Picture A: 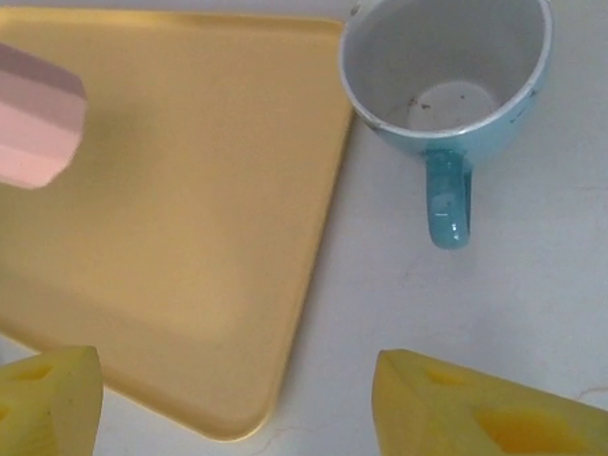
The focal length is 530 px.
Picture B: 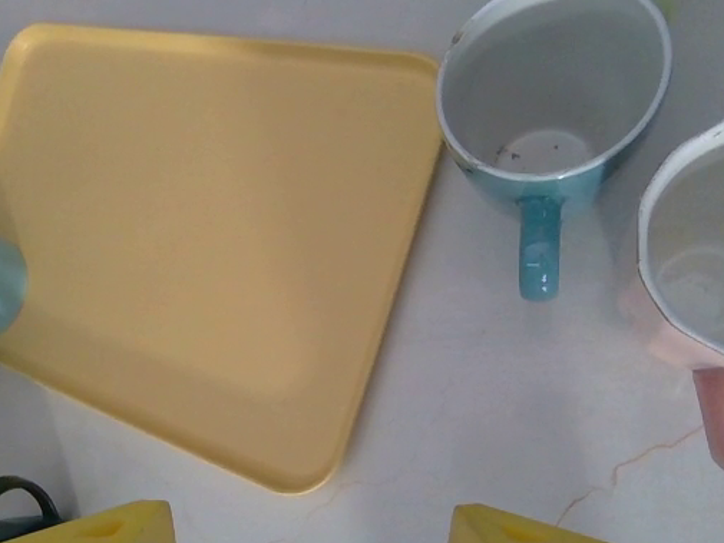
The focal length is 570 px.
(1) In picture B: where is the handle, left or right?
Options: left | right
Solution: right
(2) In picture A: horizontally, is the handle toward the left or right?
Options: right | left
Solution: right
